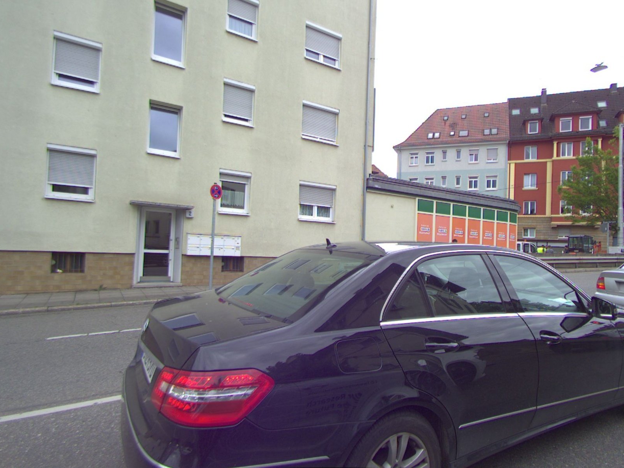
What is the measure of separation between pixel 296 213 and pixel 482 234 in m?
10.9

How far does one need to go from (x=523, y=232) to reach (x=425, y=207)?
36.0m

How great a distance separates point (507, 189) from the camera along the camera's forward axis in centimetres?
4722

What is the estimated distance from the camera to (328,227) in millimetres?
14828

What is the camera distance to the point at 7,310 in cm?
819

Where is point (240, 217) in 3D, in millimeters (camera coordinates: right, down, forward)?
(-2384, -530, 13047)

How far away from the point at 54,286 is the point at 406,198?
515 inches

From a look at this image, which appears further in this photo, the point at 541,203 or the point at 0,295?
the point at 541,203

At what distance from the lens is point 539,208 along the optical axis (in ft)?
150

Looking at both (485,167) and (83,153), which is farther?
(485,167)

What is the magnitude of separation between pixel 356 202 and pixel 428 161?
130 ft

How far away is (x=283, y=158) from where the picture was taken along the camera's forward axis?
545 inches

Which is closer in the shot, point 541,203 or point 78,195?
point 78,195

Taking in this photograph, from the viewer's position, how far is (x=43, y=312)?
8198 mm

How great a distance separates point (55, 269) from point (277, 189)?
6892mm

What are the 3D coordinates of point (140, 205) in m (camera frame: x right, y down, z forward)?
(-5.16, -0.82, 11.90)

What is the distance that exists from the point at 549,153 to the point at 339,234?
1666 inches

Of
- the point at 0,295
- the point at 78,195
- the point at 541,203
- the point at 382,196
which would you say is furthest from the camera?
the point at 541,203

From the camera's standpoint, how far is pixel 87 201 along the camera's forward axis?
35.7 ft

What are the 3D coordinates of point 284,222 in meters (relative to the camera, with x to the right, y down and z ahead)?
(-0.98, -0.41, 13.85)

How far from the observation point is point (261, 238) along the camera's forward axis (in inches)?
529

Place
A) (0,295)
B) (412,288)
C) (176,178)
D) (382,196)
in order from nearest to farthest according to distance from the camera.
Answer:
(412,288) < (0,295) < (176,178) < (382,196)

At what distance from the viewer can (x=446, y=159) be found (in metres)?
50.4
